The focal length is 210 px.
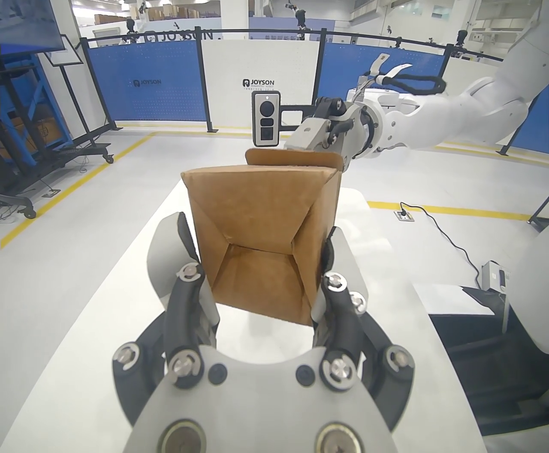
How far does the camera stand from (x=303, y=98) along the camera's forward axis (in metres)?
2.59

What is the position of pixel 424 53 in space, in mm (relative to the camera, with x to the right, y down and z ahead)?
(1889, -2054, 2166)

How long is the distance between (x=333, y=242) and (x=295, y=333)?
0.26m

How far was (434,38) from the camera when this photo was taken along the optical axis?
335.5 cm

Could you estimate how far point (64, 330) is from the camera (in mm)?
861

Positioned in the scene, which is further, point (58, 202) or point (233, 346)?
point (58, 202)

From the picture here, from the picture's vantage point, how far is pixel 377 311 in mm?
358

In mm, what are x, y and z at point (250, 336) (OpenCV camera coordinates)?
(-19, 163, 312)

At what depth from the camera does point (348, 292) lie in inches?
3.44

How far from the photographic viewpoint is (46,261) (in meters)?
1.15

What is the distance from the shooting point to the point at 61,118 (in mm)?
2198

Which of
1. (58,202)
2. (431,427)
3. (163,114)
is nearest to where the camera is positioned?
(431,427)

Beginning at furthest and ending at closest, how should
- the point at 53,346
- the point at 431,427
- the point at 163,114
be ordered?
the point at 163,114
the point at 53,346
the point at 431,427

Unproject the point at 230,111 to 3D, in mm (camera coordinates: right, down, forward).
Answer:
(-430, -1628, 2771)

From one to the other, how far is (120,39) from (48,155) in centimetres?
176.6

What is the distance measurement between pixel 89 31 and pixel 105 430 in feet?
14.49

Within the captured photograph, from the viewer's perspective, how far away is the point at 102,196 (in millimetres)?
1677

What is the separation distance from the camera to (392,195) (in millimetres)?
1807

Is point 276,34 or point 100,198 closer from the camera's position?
point 100,198

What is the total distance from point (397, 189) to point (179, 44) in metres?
2.90

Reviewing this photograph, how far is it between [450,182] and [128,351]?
2819 mm

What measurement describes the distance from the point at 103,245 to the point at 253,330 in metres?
1.37

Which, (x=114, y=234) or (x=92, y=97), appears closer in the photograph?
(x=114, y=234)
